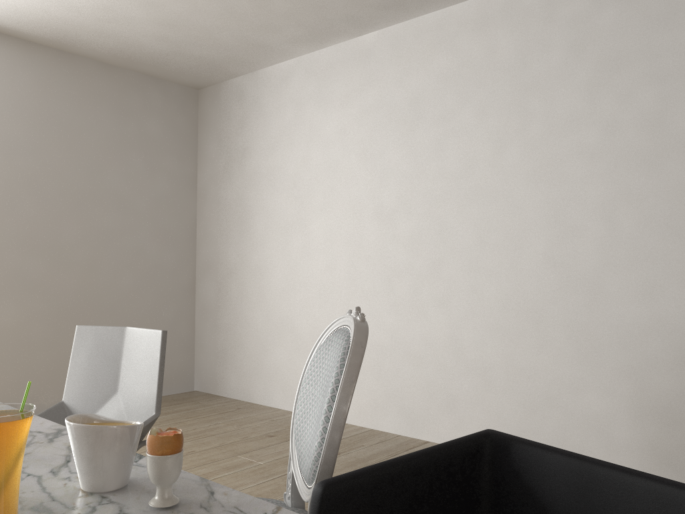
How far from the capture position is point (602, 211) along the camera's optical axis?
2.68 metres

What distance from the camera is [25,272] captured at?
3712mm

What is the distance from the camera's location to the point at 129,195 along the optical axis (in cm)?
426

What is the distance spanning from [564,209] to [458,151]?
664mm

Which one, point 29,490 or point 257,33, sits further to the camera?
point 257,33

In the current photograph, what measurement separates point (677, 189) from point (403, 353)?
1.61 metres

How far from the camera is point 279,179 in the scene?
13.4 ft

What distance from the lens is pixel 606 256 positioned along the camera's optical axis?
2.67 m

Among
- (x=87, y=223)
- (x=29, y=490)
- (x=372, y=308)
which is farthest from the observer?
(x=87, y=223)

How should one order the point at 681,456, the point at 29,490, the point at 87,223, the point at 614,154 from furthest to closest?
the point at 87,223, the point at 614,154, the point at 681,456, the point at 29,490

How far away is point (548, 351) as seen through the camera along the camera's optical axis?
2.83 m

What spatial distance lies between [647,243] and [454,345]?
3.53ft

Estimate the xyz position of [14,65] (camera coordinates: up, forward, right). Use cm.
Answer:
(119, 368, -204)

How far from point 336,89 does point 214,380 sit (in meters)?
2.32

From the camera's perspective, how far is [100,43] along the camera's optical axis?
3.78 metres

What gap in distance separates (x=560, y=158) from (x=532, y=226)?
1.12ft

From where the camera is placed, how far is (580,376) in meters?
2.72

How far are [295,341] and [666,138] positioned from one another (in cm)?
245

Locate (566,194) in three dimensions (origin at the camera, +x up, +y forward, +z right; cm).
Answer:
(29, 279, 106)

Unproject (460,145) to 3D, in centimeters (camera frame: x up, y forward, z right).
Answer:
(59, 317, 63)

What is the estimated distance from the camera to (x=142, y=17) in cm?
340

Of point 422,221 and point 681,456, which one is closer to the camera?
point 681,456

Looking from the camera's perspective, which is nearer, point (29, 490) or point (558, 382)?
point (29, 490)
